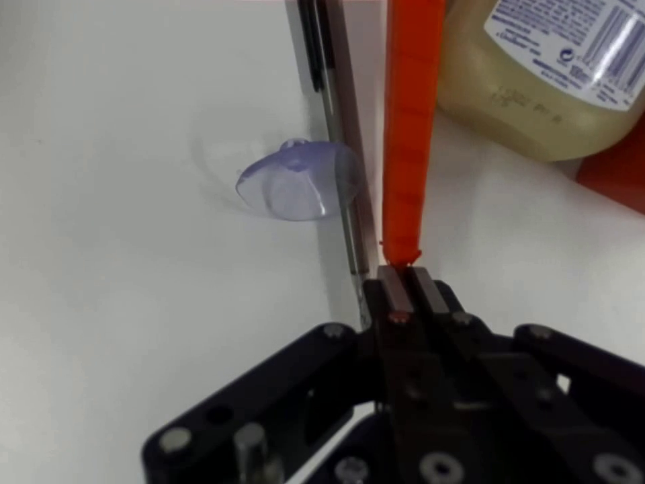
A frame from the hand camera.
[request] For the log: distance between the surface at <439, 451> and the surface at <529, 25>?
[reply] 12.3 cm
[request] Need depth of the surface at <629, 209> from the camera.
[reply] 19.4 cm
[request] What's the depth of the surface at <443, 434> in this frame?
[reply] 7.8 cm
